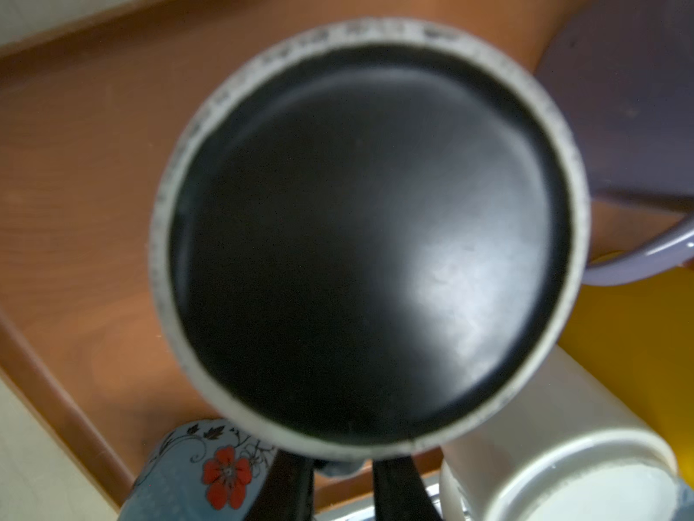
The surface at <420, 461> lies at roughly 0.205 meters from the camera.
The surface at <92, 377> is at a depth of 0.164 meters.
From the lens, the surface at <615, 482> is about 0.102 meters away.
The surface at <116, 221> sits 0.138 meters from the camera.
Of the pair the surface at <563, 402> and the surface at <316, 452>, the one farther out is the surface at <563, 402>.
